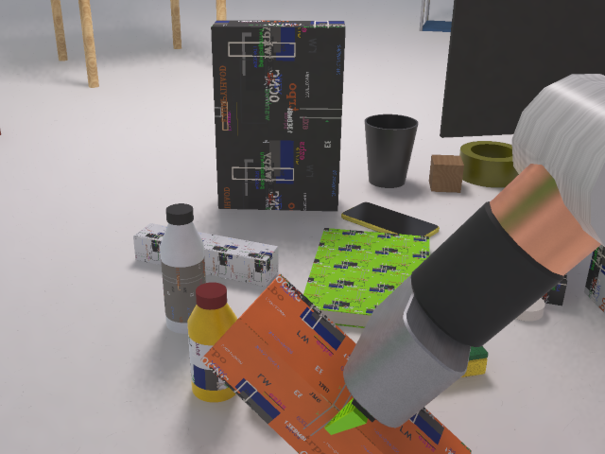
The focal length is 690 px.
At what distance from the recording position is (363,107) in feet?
5.462

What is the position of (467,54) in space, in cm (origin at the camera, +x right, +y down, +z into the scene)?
(22.7, -23.8, 96.2)

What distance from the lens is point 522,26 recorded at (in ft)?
3.148

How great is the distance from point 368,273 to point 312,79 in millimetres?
315

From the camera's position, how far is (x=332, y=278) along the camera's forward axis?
87.8 cm

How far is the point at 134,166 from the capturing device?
1284 millimetres

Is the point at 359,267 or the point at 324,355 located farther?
the point at 359,267

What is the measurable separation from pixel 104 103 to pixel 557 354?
4.151 ft

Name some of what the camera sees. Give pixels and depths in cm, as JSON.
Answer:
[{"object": "cup", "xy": [388, 148], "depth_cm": 116.5}, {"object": "book", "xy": [360, 271], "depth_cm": 89.5}, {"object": "box", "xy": [278, 113], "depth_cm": 104.4}]

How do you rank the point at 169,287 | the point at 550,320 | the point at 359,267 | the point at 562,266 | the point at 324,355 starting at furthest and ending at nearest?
the point at 359,267, the point at 550,320, the point at 169,287, the point at 324,355, the point at 562,266

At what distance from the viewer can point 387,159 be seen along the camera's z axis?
117.6 centimetres

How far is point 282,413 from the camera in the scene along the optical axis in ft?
1.728

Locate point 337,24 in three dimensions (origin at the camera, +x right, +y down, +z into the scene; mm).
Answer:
(52, -297, 1012)

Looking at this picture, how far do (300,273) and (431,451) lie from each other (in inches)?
16.76

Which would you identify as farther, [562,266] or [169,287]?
[169,287]

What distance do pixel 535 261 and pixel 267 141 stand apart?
26.68 inches

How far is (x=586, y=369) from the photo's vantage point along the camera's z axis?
75.3 centimetres

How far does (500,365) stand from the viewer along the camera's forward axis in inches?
29.73
